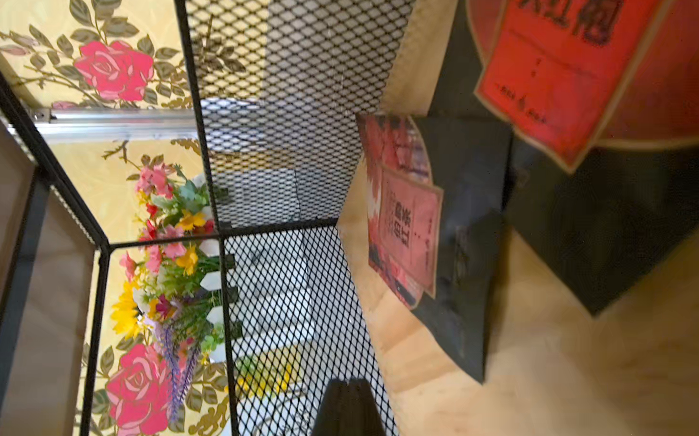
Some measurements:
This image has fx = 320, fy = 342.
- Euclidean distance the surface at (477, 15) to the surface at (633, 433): 0.099 metres
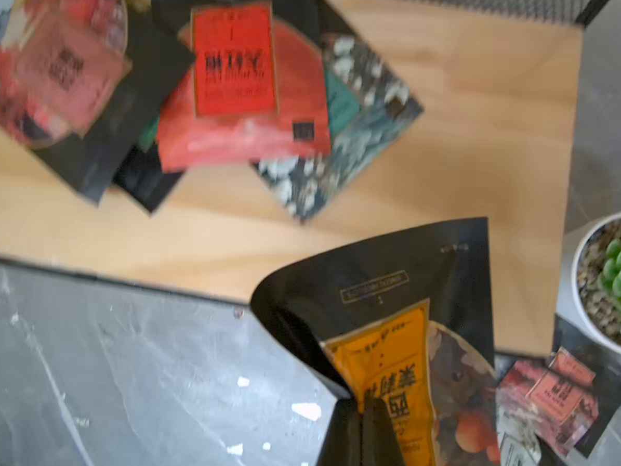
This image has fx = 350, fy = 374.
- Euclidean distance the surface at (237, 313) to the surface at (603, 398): 0.330 metres
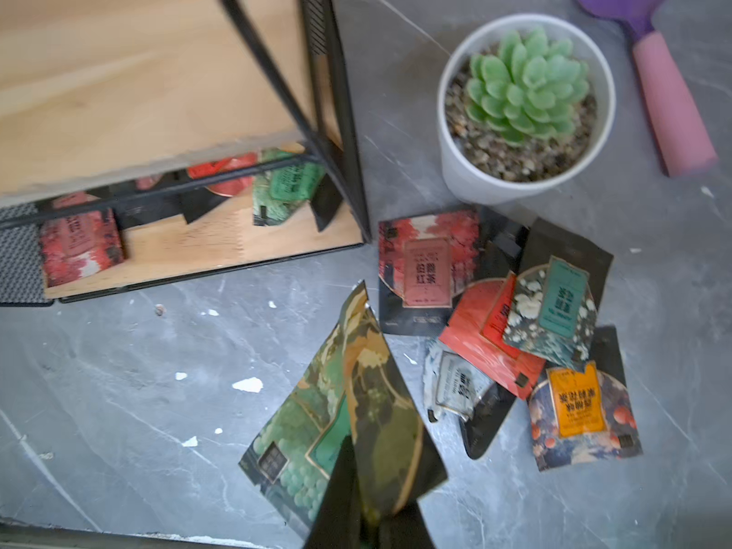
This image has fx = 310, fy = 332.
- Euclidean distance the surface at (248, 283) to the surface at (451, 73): 0.211 metres
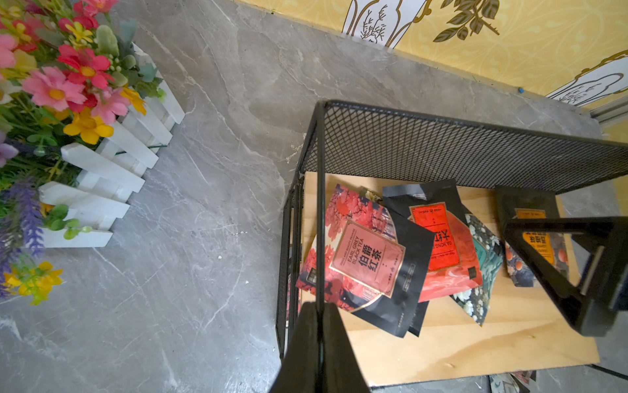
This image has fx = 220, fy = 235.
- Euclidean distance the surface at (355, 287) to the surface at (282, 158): 0.245 metres
